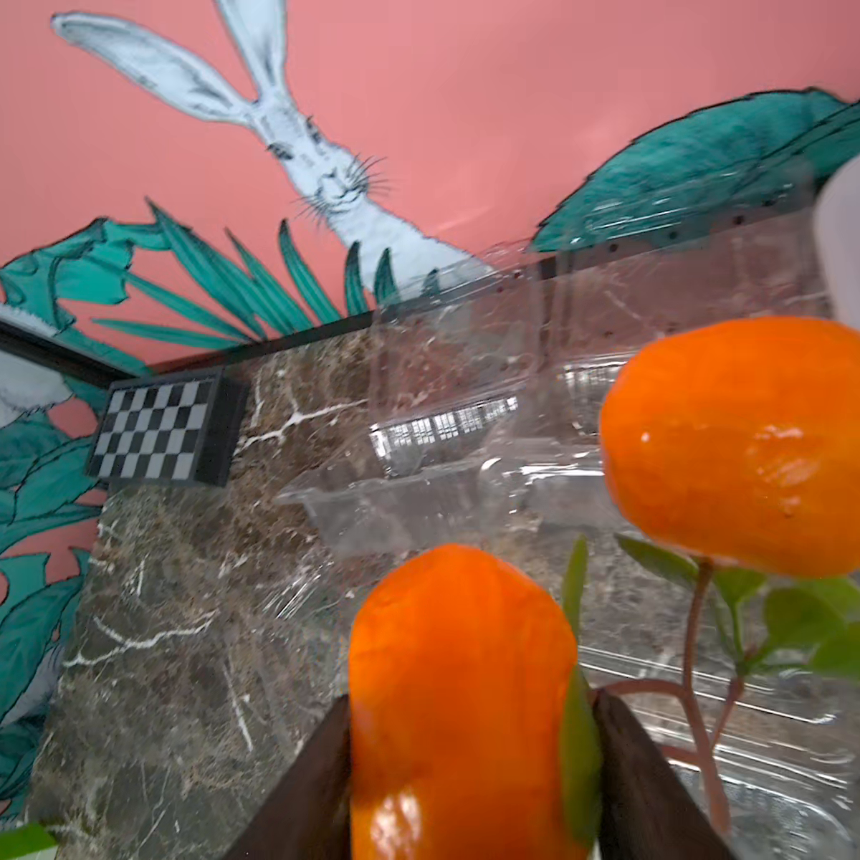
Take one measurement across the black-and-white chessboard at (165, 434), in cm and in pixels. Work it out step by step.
Real span ≈ 13.2 cm
Endpoints: (163, 482), (168, 375)
Span in the image = √((168 − 163)² + (482 − 375)²) = 107 px
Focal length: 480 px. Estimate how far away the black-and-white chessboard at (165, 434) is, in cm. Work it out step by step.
Distance = focal length × real span ÷ span in the image = 480 × 13.2 ÷ 107 = 59.2 cm
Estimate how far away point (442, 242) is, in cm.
42.8
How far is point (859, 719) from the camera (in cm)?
25.0
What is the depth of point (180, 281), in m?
0.515
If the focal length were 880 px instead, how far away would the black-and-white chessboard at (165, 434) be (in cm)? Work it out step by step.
Distance = focal length × real span ÷ span in the image = 880 × 13.2 ÷ 107 = 108.6 cm
